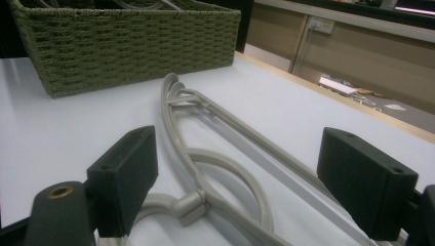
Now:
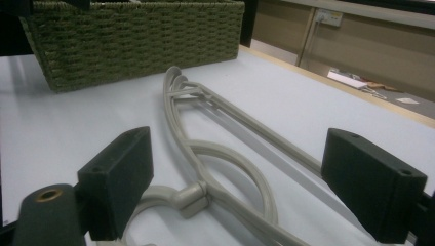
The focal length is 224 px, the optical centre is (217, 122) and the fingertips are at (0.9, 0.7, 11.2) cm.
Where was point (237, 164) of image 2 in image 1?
[234, 172]
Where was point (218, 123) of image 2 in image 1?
[215, 131]
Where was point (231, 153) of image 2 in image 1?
[228, 161]
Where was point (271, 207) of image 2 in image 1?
[267, 215]
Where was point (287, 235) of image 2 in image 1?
[282, 243]
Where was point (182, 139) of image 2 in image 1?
[180, 147]
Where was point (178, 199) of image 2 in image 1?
[177, 207]
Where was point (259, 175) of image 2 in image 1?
[255, 184]
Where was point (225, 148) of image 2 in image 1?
[222, 156]
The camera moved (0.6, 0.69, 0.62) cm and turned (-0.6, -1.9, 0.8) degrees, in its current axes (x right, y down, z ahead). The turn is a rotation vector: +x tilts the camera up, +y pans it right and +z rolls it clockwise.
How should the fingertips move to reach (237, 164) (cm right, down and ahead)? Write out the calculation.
In image 1: (234, 172)
Lens distortion: small
Corrected for the turn = (234, 172) rotated by (0.6, 1.9, -0.8) degrees = (242, 169)
Shift in x = 242 - 237 = 5 px, too small to triangulate
Depth by eye ≈ 22.5 cm
Right of the camera = (x - centre x) · depth / focal length = (237 - 217) · 22.5 / 224 = 2.0 cm
Down from the camera = (y - centre y) · depth / focal length = (164 - 122) · 22.5 / 224 = 4.2 cm
From the fingertips = (right, down, depth) - fingertips = (2.0, 4.2, 22.5) - (0.9, 0.7, 11.2) = (1.1, 3.5, 11.3) cm
Between the fingers? no
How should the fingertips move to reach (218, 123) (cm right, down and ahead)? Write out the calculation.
In image 1: (215, 131)
Lens distortion: small
Corrected for the turn = (215, 131) rotated by (0.6, 1.9, -0.8) degrees = (223, 129)
Shift in y = 129 - 123 = 6 px, too small to triangulate
Depth by eye ≈ 30.5 cm
Right of the camera = (x - centre x) · depth / focal length = (218 - 217) · 30.5 / 224 = 0.1 cm
Down from the camera = (y - centre y) · depth / focal length = (123 - 122) · 30.5 / 224 = 0.1 cm
From the fingertips = (right, down, depth) - fingertips = (0.1, 0.1, 30.5) - (0.9, 0.7, 11.2) = (-0.8, -0.6, 19.3) cm
Between the fingers? no
